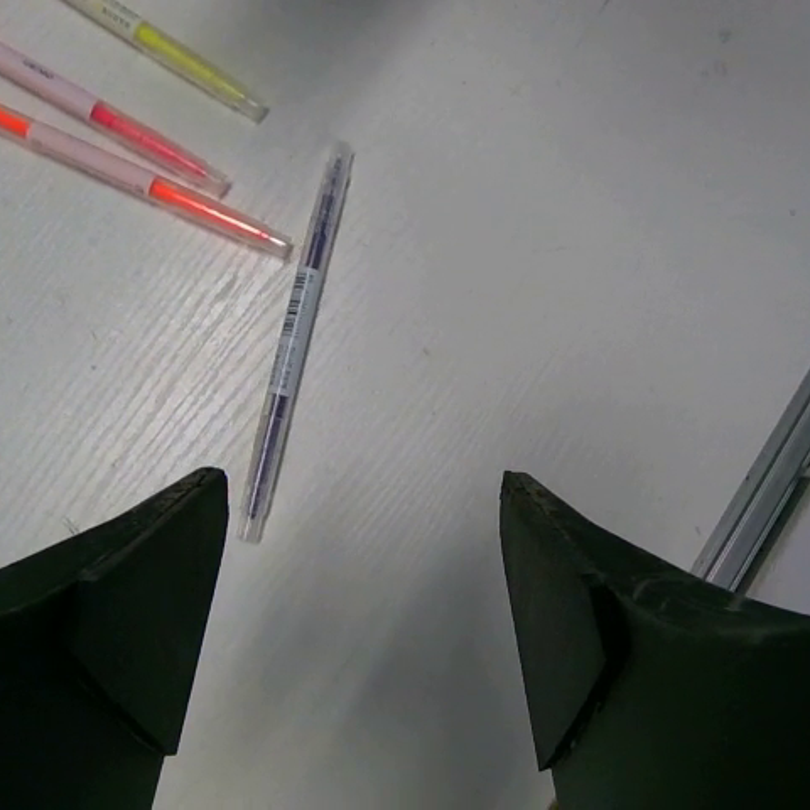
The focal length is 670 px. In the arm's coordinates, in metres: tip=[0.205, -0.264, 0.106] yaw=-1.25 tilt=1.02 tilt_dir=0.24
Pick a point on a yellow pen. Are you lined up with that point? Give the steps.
Yellow pen: pixel (178, 63)
Going straight down, the gripper lands at: (336, 490)
Offset right in the image ≈ -0.064 m
Offset up in the image ≈ 0.162 m
Image right, in the arm's axes = (cos(yaw), sin(yaw)) = (cos(-1.25), sin(-1.25)) = (0.315, -0.949)
Image up, in the arm's axes = (-sin(yaw), cos(yaw)) = (0.949, 0.315)
Move = offset right × image right + offset up × image up = -0.064 × (0.315, -0.949) + 0.162 × (0.949, 0.315) = (0.134, 0.112) m
Goal = tip + move = (0.205, -0.264) + (0.134, 0.112) = (0.339, -0.152) m
Distance to move = √(0.134² + 0.112²) = 0.175 m
Lined up (within 0.02 m)? 0.175 ≥ 0.02, so no
